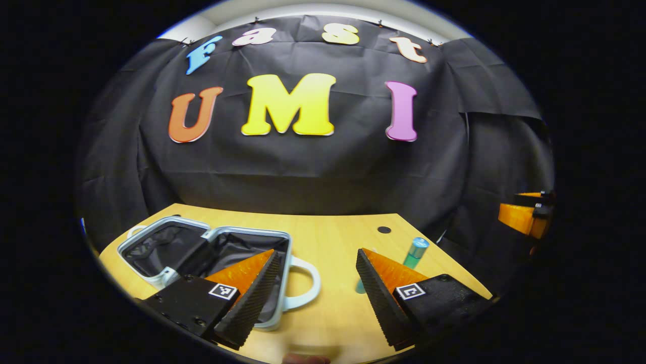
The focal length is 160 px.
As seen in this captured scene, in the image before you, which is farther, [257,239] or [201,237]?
[257,239]

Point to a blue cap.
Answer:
(415, 253)

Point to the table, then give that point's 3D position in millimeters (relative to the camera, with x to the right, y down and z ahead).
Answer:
[333,242], at (34, 202, 452)

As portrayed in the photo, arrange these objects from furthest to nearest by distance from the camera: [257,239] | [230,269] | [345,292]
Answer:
1. [257,239]
2. [345,292]
3. [230,269]

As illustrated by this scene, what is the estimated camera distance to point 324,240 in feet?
1.512

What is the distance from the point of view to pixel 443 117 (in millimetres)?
531

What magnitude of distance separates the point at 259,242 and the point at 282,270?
0.467ft

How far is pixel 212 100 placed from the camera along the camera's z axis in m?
0.470

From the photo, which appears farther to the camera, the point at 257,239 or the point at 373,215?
the point at 373,215

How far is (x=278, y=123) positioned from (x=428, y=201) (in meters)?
0.759

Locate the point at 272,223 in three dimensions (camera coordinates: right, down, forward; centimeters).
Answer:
(-17.7, 16.0, 53.9)

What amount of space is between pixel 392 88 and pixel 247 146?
64.0 cm

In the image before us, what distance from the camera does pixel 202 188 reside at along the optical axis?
556 mm

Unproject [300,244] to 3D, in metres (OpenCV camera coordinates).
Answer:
(-0.065, 0.201, 0.435)

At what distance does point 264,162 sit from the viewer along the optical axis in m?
0.555

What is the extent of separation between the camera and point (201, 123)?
0.489 metres

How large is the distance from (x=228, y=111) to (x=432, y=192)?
974 millimetres

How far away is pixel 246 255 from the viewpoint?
0.327 metres

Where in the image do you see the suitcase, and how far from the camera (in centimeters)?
(202, 253), 24.8 centimeters

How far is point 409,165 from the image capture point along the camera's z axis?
0.595m
